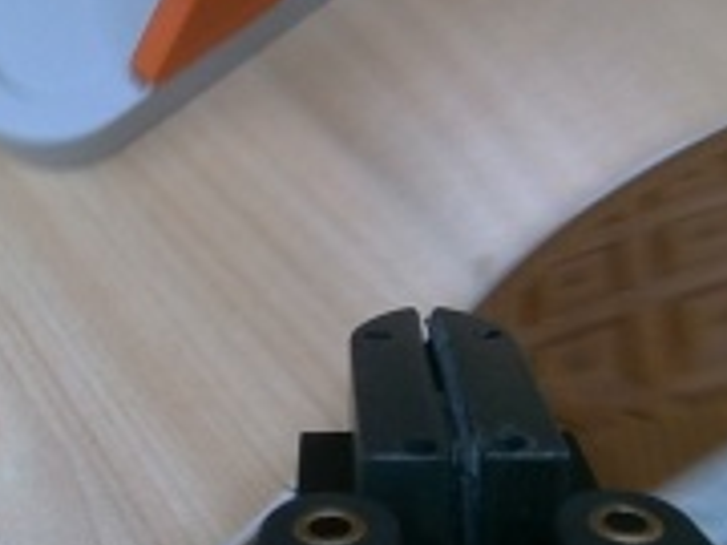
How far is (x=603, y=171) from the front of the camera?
0.664ft

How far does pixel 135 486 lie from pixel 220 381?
2.7 centimetres

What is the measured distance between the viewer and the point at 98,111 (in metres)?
0.179

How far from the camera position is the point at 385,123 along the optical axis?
19.9cm

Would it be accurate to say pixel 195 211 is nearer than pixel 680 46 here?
Yes

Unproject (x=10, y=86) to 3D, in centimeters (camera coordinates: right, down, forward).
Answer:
(-7.2, -3.7, 17.9)

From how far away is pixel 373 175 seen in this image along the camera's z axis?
7.70 inches

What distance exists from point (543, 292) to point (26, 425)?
107mm

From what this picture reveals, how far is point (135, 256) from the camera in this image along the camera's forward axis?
184 mm

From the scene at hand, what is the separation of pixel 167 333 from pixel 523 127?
0.302ft

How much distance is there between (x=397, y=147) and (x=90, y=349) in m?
0.079

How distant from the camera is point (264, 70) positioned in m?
0.200

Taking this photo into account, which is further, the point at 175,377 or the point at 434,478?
the point at 175,377

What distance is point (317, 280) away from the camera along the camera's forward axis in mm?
187

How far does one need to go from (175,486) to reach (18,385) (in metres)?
0.037

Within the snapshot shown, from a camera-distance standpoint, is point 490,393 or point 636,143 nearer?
point 490,393

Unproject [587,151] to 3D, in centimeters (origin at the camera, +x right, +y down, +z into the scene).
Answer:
(5.1, -2.8, 20.3)

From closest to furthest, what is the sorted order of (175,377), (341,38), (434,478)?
(434,478)
(175,377)
(341,38)

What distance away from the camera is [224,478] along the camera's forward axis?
0.173m

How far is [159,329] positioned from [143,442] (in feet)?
0.076

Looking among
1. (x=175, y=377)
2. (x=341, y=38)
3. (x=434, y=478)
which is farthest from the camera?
(x=341, y=38)

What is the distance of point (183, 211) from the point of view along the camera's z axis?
0.616 ft

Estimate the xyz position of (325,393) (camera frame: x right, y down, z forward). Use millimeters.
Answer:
(-8, 25, 180)
